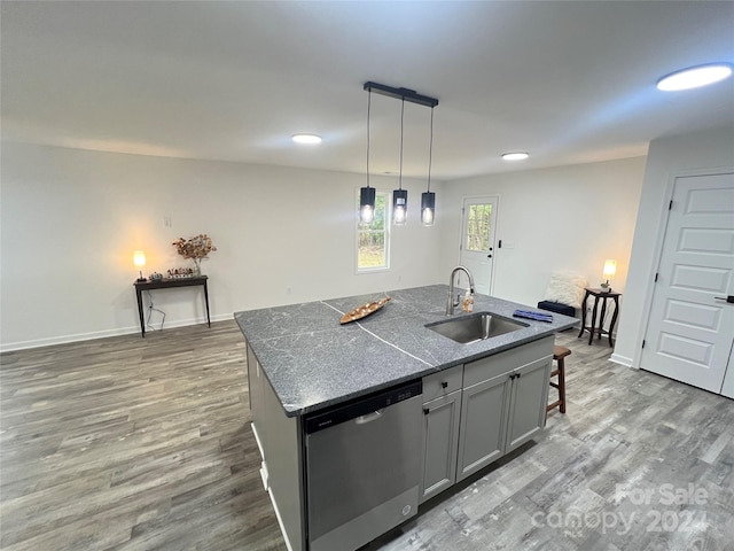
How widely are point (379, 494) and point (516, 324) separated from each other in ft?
4.58

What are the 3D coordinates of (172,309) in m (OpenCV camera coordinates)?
(-2.74, 0.48, 4.36)

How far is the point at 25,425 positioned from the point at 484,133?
14.3ft

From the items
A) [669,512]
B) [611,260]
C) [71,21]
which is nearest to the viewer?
[71,21]

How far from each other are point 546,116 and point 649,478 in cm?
249

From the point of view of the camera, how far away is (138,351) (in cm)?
359

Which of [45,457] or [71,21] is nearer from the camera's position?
[71,21]

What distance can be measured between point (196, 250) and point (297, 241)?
1.49 metres

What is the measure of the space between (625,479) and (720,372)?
1.88m

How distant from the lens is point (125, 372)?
313 centimetres

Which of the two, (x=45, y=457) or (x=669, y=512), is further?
(x=45, y=457)

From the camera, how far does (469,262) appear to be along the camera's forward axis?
6090mm

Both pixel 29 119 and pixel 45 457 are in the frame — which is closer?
pixel 45 457

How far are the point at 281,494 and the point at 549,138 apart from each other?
3.46 meters

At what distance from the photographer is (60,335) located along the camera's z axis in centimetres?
378

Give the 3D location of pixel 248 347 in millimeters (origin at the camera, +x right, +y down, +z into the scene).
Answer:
(-802, 484, 2090)

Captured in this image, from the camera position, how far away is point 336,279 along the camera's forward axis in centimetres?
559

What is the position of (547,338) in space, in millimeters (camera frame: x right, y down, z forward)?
(1210, 419, 2072)

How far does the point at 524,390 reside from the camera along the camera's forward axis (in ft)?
6.60

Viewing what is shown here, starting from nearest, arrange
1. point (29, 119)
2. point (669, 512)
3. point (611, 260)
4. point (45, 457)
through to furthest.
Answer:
point (669, 512) → point (45, 457) → point (29, 119) → point (611, 260)

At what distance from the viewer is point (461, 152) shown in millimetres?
3527

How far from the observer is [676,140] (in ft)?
9.45

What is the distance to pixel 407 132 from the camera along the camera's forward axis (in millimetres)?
2748
